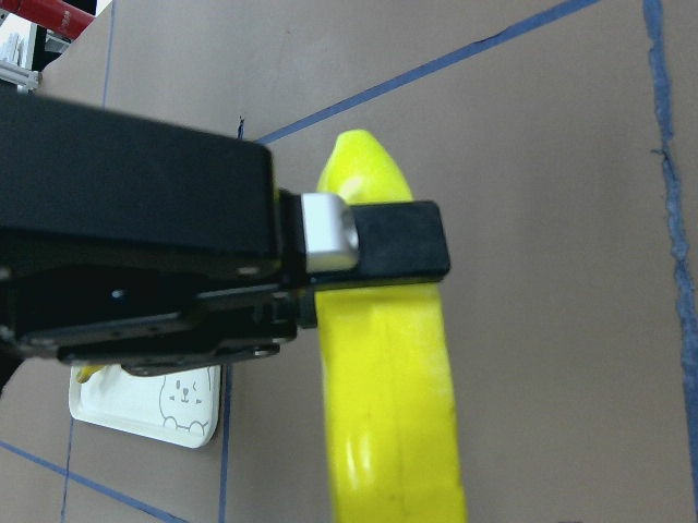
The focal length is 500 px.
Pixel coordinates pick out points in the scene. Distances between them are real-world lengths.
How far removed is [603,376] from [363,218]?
221 millimetres

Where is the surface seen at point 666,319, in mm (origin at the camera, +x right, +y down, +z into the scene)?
(166, 31, 263)

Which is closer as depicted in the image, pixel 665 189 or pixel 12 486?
pixel 665 189

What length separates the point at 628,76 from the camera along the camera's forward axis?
29.2cm

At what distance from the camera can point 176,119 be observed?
26.11 inches

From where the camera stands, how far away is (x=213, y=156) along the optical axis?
10.2 cm

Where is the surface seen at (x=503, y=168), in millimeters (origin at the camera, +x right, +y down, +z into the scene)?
(103, -61, 338)

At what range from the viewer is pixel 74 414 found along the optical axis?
0.734m

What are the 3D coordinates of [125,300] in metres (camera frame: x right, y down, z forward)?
(-0.052, 0.009, 0.117)

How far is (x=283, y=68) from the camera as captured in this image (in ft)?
1.705

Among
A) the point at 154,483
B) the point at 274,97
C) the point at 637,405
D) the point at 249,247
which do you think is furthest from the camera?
the point at 154,483

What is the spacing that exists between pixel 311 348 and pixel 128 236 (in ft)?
1.174

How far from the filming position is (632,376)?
0.271 meters

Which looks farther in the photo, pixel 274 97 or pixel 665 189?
pixel 274 97

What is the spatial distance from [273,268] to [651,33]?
0.291 metres

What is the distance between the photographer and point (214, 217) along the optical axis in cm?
9.9

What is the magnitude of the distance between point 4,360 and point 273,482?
356mm

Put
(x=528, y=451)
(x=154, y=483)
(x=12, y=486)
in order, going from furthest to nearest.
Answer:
(x=12, y=486) > (x=154, y=483) > (x=528, y=451)

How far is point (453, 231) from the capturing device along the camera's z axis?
0.358 m

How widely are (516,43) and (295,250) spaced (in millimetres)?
299

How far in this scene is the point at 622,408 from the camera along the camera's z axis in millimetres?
272

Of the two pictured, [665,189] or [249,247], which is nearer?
[249,247]

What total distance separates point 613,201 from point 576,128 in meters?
0.052
